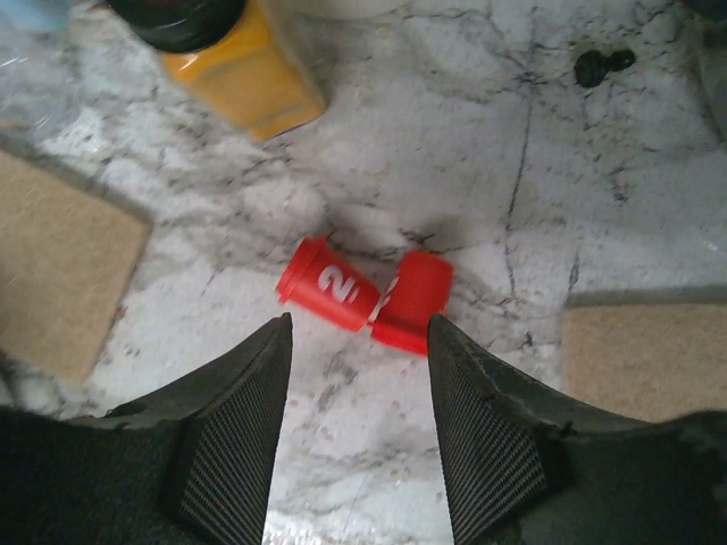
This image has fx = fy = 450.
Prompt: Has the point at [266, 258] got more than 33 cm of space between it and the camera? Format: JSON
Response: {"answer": false}

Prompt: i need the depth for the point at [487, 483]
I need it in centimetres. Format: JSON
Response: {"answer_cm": 7.7}

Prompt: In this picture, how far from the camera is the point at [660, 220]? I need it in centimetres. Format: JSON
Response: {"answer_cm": 20.4}

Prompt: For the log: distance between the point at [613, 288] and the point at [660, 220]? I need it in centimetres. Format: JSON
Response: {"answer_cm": 3.8}

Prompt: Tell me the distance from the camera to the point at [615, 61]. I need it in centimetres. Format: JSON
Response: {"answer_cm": 19.6}

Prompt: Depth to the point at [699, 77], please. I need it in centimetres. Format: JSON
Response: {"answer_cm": 20.0}

